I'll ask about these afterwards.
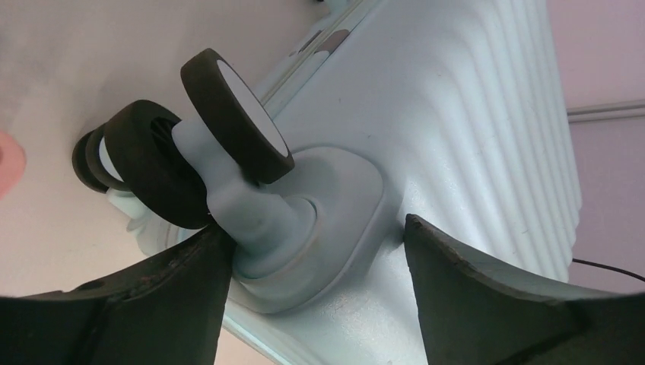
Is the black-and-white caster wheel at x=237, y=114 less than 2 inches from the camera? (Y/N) N.
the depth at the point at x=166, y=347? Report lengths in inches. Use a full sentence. The distance between the lens and the point at x=166, y=347 is 3.2 inches.
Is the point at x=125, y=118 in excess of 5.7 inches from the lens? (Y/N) N.
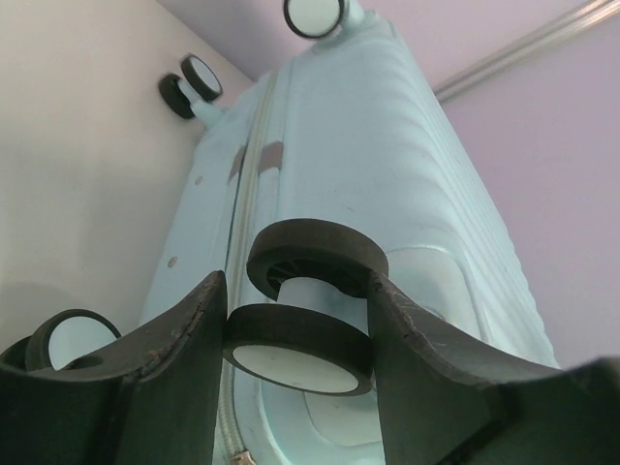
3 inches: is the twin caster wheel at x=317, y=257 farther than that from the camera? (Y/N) Y.
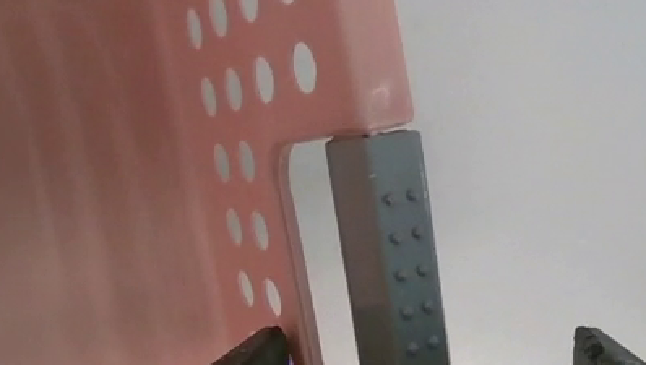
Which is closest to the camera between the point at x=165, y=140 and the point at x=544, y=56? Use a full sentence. Looking at the point at x=165, y=140 and the point at x=544, y=56, the camera sits closer to the point at x=165, y=140.
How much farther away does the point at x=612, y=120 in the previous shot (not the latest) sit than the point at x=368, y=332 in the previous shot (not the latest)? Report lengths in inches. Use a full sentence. The difference in camera distance, the point at x=612, y=120 in the previous shot (not the latest) minus the point at x=368, y=332 in the previous shot (not the latest), is 20.3 inches.
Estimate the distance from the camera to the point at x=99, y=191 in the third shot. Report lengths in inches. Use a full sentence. The camera sees the point at x=99, y=191 in the third shot at a depth of 6.9 inches.
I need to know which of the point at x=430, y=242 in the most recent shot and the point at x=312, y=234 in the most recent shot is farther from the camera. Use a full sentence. Of the point at x=430, y=242 in the most recent shot and the point at x=312, y=234 in the most recent shot, the more remote from the camera is the point at x=312, y=234 in the most recent shot.
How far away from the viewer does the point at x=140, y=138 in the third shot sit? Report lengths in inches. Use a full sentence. The depth of the point at x=140, y=138 in the third shot is 7.0 inches.
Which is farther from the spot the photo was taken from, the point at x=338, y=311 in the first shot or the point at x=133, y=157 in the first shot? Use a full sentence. Between the point at x=338, y=311 in the first shot and the point at x=133, y=157 in the first shot, the object deeper in the scene is the point at x=338, y=311 in the first shot.
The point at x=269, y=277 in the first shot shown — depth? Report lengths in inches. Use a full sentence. The z-distance from the camera to the point at x=269, y=277 in the first shot shown is 4.7 inches.
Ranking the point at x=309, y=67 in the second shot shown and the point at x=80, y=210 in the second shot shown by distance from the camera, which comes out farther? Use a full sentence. Seen from the camera, of the point at x=309, y=67 in the second shot shown and the point at x=80, y=210 in the second shot shown the further one is the point at x=309, y=67 in the second shot shown.
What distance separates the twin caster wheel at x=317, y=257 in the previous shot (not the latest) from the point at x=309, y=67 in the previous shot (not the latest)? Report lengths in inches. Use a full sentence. As the crow flies, the twin caster wheel at x=317, y=257 in the previous shot (not the latest) to the point at x=309, y=67 in the previous shot (not the latest) is 12.5 inches.
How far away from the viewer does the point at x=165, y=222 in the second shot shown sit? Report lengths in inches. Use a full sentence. Looking through the camera, the point at x=165, y=222 in the second shot shown is about 15.3 inches away.
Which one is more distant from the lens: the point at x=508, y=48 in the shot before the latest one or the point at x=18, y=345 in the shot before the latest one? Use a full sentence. As for the point at x=508, y=48 in the shot before the latest one and the point at x=18, y=345 in the shot before the latest one, the farther away is the point at x=508, y=48 in the shot before the latest one.
